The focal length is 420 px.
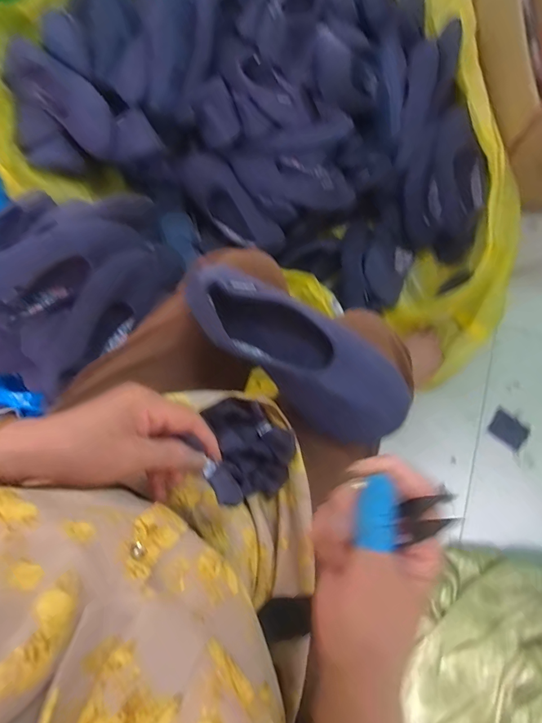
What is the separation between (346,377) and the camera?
40.2 cm

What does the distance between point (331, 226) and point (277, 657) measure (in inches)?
33.49

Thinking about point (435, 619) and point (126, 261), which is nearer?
point (126, 261)

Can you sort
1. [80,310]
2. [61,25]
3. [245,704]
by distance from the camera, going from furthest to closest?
[61,25]
[80,310]
[245,704]

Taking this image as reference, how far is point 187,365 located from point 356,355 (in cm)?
17.5

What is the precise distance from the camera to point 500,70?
2.972 ft

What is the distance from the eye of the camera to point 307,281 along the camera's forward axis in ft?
2.69

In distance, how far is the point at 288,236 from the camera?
890 mm

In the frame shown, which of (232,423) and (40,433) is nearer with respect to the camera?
(40,433)

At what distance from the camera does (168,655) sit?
8.02 inches

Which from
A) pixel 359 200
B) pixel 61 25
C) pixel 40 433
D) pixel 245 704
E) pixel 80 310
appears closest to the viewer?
pixel 245 704

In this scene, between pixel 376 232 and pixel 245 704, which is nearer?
pixel 245 704

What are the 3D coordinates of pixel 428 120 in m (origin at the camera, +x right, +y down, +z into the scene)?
(0.322, -0.492, 0.851)

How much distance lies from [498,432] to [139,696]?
908mm

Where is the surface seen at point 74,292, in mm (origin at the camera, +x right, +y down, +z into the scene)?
(-293, -102, 620)

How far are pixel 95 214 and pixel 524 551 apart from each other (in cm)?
96.4

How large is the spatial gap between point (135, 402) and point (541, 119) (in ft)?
2.92

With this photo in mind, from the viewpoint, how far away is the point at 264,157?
0.85 meters

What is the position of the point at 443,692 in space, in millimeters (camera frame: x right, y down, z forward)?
(315, 603, 758)

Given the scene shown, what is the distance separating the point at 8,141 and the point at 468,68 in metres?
0.90

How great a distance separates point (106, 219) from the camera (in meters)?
0.61

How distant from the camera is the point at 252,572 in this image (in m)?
0.34

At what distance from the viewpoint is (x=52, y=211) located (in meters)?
0.63
